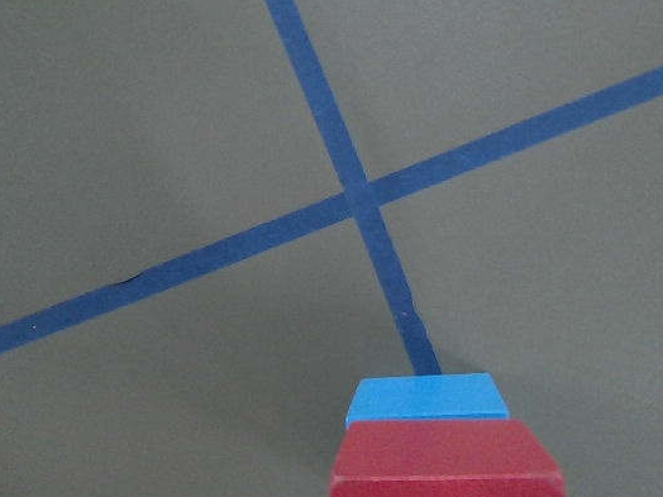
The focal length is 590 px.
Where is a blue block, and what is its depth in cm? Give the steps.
Location: (380, 404)
Edge pixels: (352, 402), (500, 394)
Size in the image = sqrt((500 - 352)^2 + (402 - 394)^2) = 148 px
Real size: about 4.8 cm
Distance = focal length * real size / size in the image = 590 * 4.8 / 148 = 19.1 cm
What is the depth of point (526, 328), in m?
0.225
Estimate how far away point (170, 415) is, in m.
0.229
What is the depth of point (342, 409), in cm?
22.8
